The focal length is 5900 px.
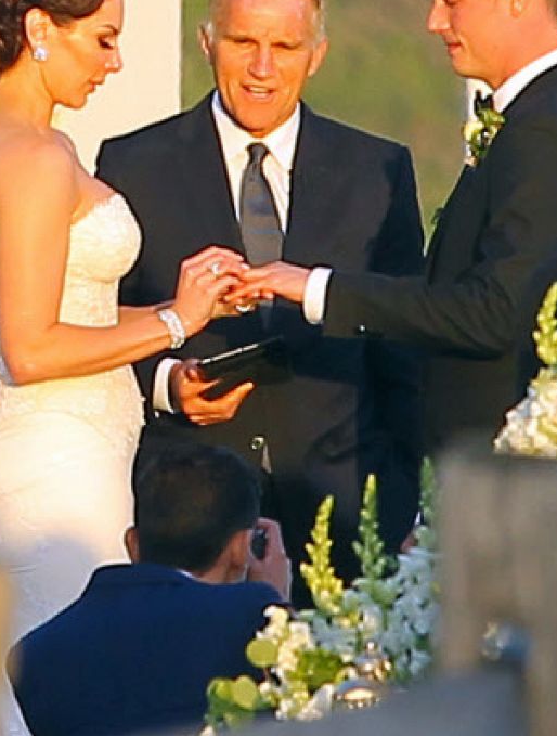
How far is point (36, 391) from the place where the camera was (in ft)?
41.0

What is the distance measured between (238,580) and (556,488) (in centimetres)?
593

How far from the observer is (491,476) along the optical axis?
4.38 metres

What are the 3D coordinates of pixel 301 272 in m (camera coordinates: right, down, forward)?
(0.05, -0.19, 11.68)

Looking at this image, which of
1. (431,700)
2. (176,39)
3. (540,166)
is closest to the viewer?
(431,700)

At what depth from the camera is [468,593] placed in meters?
4.45

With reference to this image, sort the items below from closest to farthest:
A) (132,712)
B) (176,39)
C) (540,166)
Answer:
(132,712) < (540,166) < (176,39)

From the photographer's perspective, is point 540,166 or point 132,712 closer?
point 132,712

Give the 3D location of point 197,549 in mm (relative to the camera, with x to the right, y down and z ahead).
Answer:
(-137, 308, 10028)

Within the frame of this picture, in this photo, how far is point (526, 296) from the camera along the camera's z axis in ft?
32.2

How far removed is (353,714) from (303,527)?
8.77m

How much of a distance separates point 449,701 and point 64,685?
5.16m

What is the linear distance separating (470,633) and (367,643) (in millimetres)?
4993

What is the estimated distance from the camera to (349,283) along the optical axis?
453 inches

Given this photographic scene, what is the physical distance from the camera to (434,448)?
11.7 meters

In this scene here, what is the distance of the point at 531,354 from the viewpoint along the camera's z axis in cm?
998

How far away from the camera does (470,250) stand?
1158 cm

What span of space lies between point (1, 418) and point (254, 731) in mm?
8447

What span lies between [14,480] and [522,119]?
1688mm

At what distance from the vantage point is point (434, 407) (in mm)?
11870

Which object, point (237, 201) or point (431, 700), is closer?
point (431, 700)

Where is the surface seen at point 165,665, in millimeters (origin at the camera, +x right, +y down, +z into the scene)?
(-181, 475, 9425)

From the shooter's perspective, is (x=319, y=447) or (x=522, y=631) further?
(x=319, y=447)
